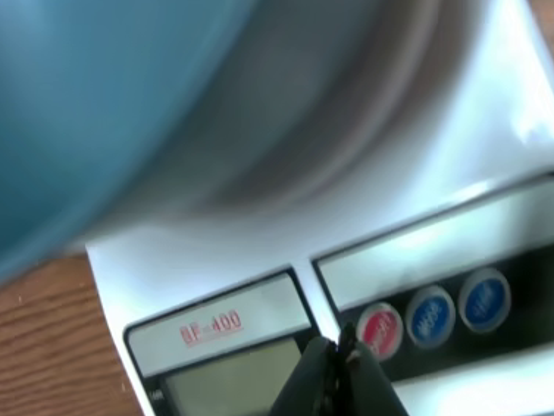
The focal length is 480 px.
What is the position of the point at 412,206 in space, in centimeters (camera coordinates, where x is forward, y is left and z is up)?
(11.5, -3.4, 0.0)

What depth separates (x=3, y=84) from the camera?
13.8 cm

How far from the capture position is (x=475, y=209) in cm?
10.8

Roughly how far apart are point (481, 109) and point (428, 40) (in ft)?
0.068

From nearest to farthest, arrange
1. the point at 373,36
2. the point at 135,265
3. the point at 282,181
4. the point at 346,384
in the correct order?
the point at 346,384 < the point at 373,36 < the point at 282,181 < the point at 135,265

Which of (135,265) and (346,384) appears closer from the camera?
(346,384)

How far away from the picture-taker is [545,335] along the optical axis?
104mm

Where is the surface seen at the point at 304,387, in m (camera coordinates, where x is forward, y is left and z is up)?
(0.073, -0.004, -0.027)

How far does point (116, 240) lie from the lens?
163mm

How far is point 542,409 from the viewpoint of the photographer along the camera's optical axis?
107mm

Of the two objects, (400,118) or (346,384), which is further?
(400,118)

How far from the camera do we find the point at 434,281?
11.5 centimetres

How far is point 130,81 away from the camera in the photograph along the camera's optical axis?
5.15 inches

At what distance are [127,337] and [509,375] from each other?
0.117 m

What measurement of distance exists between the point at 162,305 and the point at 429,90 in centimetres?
10.3

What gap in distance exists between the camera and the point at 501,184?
105 millimetres

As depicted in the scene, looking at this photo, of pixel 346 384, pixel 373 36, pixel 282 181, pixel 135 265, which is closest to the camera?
pixel 346 384

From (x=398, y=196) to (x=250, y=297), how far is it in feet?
0.174

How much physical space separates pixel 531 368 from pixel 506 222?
36 mm

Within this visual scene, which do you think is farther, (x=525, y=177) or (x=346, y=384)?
(x=525, y=177)

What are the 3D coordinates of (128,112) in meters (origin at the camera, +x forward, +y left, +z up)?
(0.130, 0.038, 0.025)

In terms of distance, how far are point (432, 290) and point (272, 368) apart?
5.3cm

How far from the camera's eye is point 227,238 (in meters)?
0.141
